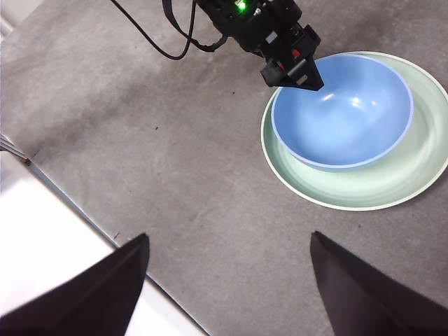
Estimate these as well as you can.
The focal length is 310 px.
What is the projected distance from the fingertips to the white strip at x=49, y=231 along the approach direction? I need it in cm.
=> 26.4 cm
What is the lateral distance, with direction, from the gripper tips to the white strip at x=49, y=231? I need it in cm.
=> 24.4 cm left
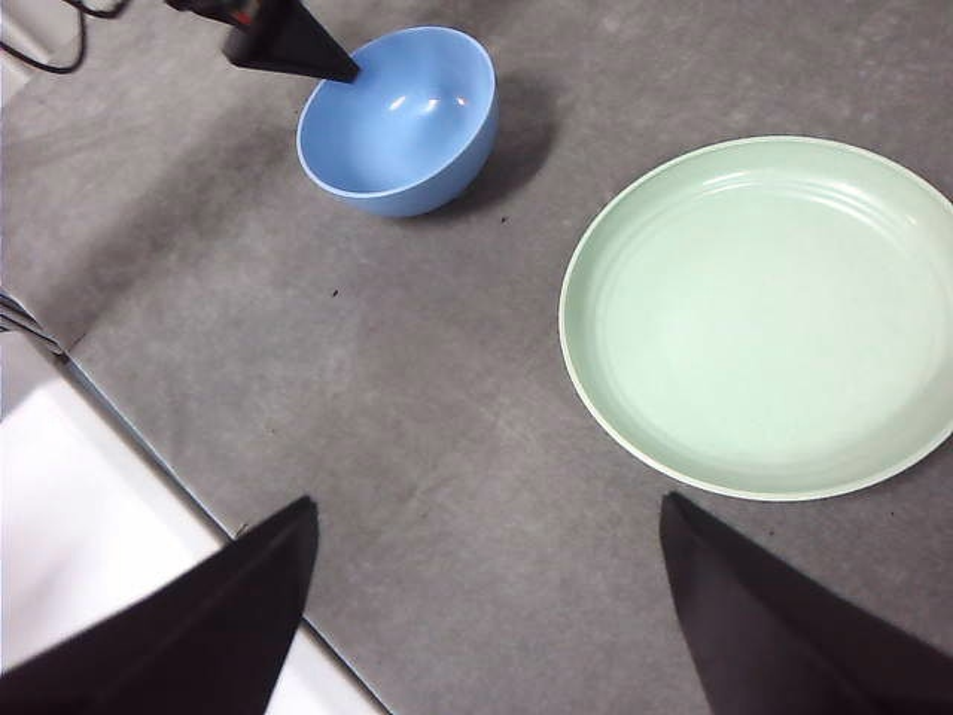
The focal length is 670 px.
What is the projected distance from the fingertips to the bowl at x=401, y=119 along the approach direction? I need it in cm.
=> 40.4 cm
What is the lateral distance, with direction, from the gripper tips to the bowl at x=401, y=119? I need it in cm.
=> 6.2 cm left
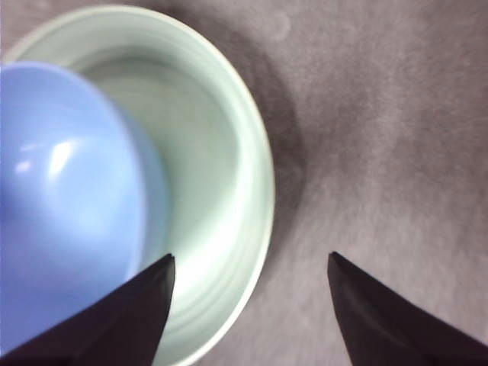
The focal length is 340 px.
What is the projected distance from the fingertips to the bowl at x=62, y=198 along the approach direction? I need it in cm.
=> 9.6 cm
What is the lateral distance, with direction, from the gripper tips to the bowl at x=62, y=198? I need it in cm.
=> 12.0 cm left
